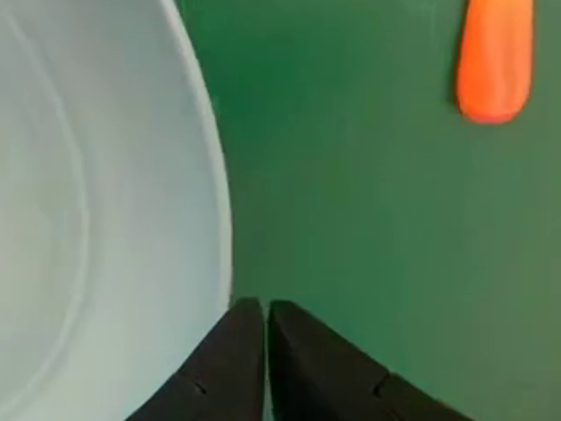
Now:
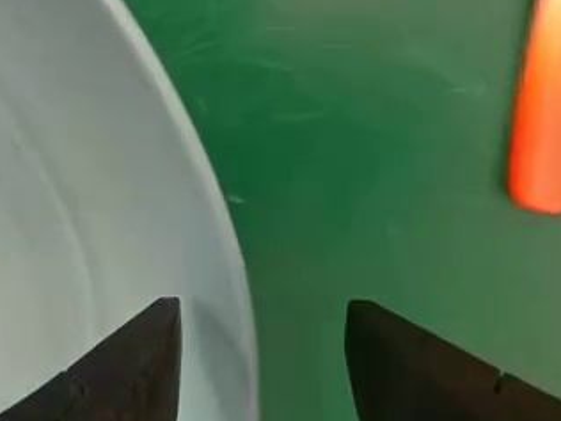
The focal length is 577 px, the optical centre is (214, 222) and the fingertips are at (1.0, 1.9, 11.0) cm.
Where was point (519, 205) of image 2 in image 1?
[463, 114]
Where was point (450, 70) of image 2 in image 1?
out of view
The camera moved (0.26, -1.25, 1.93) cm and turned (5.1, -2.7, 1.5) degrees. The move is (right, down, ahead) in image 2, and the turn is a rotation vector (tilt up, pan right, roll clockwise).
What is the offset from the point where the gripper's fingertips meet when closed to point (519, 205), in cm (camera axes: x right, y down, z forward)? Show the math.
In image 1: (463, 114)
Lens distortion: small
With the camera's turn undone = (463, 114) rotated by (-5.1, 2.7, -1.5) degrees = (490, 158)
Shift in y = 158 - 205 = -47 px
Pixels from centre = 158 - 222 = -64 px
Depth = (focal length * move down - pixels from centre * move ahead) / shift = (577 * (-1.25) - (-64) * 1.93) / (-47) = (-721.25 - (-123.52)) / (-47) = -597.73 / (-47) = 12.7 cm
Right of the camera = (x - centre x) * depth / focal length = (519 - 214) * 12.7 / 577 = 6.7 cm
Down from the camera = (y - centre y) * depth / focal length = (205 - 222) * 12.7 / 577 = -0.4 cm
From the fingertips = (right, down, depth) - fingertips = (6.7, -0.4, 12.7) - (1.0, 1.9, 11.0) = (5.7, -2.3, 1.7) cm
Would the fingertips close on that exact spot? no
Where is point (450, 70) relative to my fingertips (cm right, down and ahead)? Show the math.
In image 1: out of view, so can't triangulate
Depth ≈ 11.5 cm
Right of the camera = (x - centre x) * depth / focal length = (450 - 214) * 11.5 / 577 = 4.7 cm
Down from the camera = (y - centre y) * depth / focal length = (70 - 222) * 11.5 / 577 = -3.0 cm
From the fingertips = (right, down, depth) - fingertips = (4.7, -3.0, 11.5) - (1.0, 1.9, 11.0) = (3.7, -4.9, 0.5) cm
Would the fingertips close on that exact spot? no
